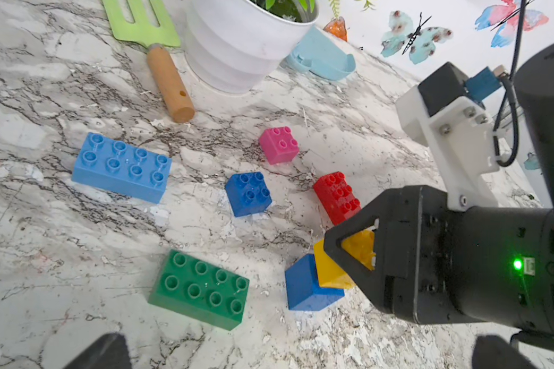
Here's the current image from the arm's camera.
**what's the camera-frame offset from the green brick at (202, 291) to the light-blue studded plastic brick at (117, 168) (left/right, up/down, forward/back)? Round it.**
left by 7 centimetres; up by 8 centimetres; forward by 1 centimetre

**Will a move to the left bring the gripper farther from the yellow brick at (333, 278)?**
yes

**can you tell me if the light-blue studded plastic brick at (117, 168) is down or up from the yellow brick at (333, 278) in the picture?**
up

